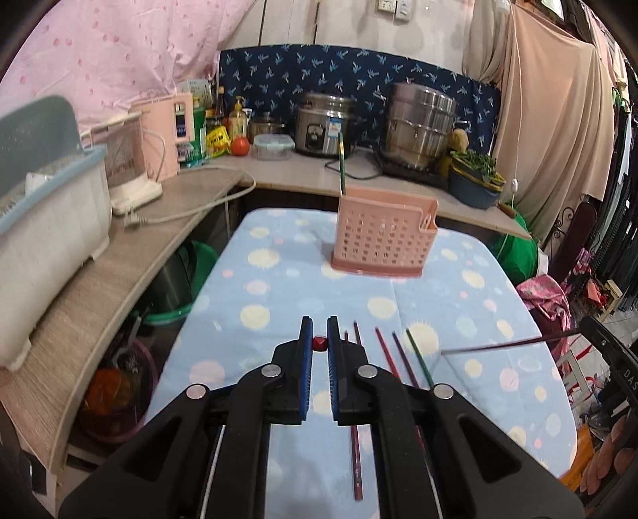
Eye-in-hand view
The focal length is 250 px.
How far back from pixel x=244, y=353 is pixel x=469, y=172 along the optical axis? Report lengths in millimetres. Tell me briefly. by 397 mm
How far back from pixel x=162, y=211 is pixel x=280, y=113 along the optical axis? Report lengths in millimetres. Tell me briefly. by 648 mm
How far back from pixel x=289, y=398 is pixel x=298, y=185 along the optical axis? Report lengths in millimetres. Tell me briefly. by 610 mm
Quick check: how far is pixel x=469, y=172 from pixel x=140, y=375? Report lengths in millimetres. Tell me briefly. 1131 mm or so.
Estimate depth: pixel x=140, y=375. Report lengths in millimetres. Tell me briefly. I'd estimate 404 mm.
